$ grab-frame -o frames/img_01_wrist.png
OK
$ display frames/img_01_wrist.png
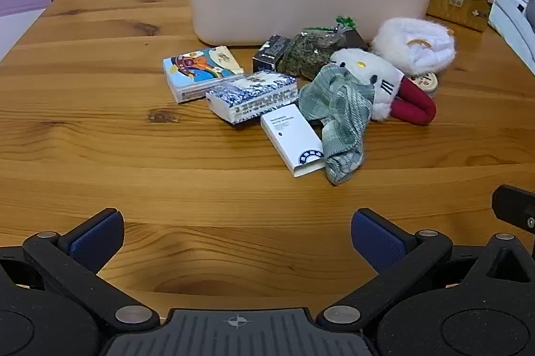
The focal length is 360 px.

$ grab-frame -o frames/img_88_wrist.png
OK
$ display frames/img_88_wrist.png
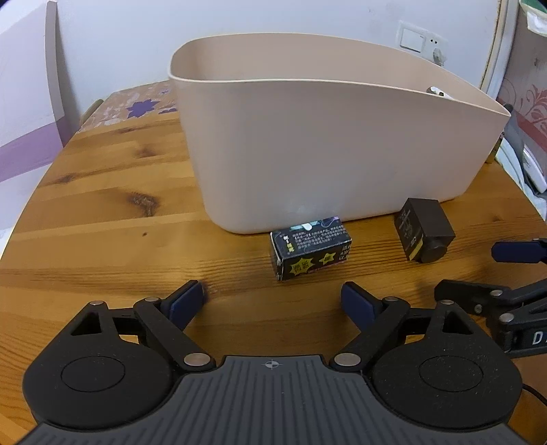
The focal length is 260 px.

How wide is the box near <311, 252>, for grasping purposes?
3.2 cm, roughly.
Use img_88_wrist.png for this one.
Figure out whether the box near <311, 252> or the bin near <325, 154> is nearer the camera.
The nearer one is the bin.
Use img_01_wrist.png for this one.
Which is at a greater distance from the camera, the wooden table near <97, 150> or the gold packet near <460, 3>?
the gold packet
